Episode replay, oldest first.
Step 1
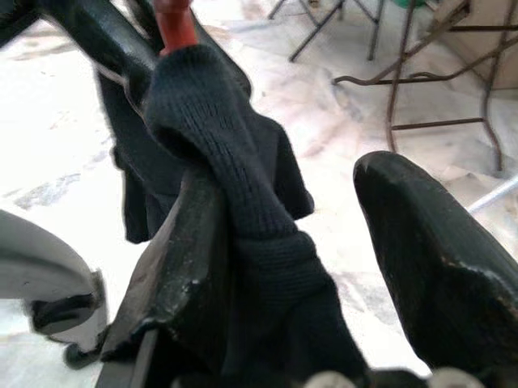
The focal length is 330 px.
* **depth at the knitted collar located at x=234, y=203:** 7.3 centimetres
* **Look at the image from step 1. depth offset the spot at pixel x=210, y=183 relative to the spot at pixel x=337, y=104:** -125.1 centimetres
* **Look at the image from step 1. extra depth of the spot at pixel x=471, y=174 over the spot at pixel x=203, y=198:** 110.1 centimetres
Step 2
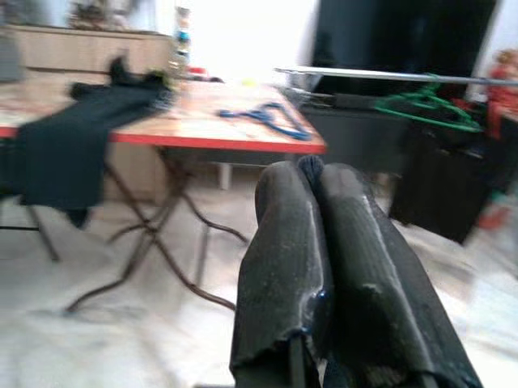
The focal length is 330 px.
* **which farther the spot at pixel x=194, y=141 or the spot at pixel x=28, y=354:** The spot at pixel x=28, y=354
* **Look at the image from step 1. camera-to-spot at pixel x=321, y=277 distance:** 8.3 centimetres
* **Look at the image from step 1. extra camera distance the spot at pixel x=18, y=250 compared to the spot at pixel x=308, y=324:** 26.4 centimetres
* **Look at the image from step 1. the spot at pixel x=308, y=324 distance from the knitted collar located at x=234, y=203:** 3.5 centimetres
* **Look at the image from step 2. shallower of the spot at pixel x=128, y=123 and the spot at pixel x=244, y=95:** The spot at pixel x=128, y=123
